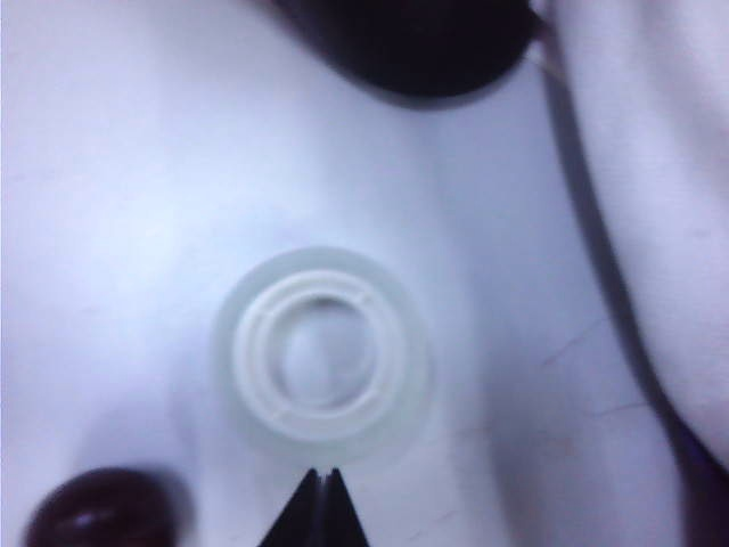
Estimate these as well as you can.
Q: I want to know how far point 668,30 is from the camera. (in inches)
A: 3.7 inches
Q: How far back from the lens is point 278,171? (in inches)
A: 5.3 inches
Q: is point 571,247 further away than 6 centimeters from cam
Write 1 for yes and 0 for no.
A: 1
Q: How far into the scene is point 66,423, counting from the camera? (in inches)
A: 4.8 inches
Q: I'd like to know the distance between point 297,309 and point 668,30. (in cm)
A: 9.4 centimeters
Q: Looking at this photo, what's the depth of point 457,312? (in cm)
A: 13.3 centimeters
